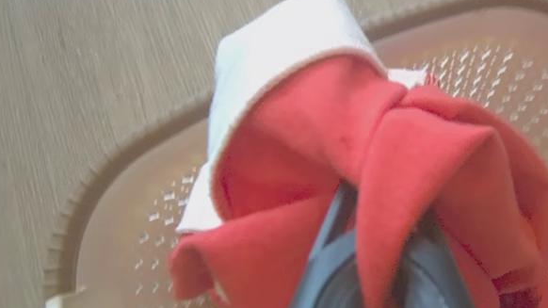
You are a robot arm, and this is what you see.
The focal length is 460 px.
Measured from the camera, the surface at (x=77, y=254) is 24.3 centimeters away.
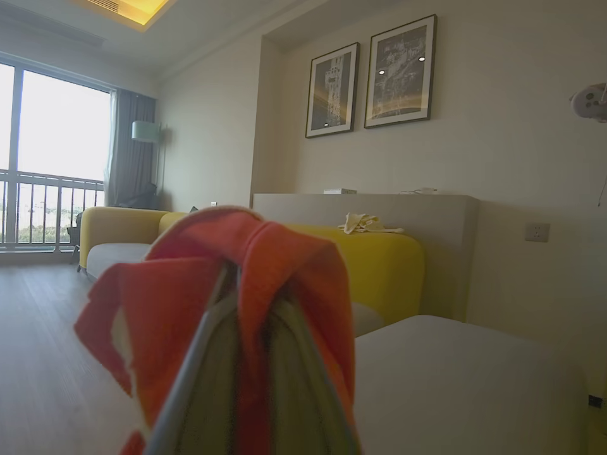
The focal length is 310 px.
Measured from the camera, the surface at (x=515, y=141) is 157.0 centimeters away.
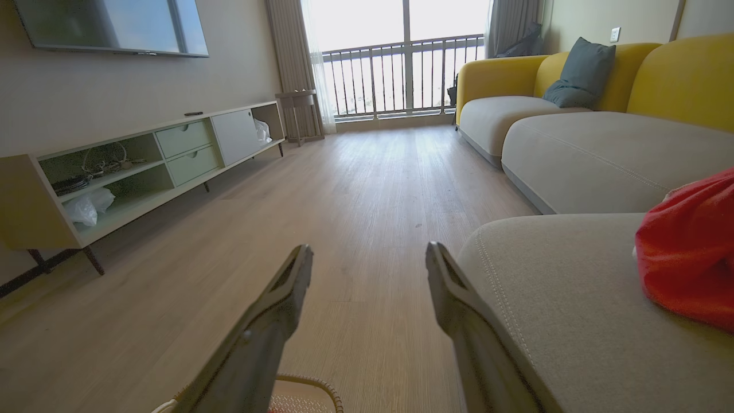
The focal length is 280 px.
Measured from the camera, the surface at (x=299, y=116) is 310.3 centimeters away.
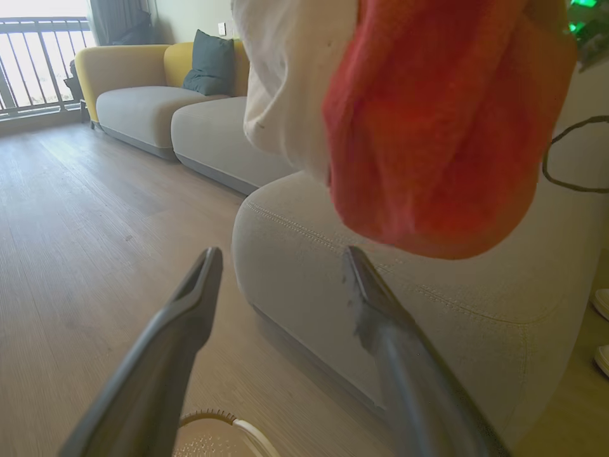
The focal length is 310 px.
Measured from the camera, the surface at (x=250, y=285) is 65.3 centimeters away.
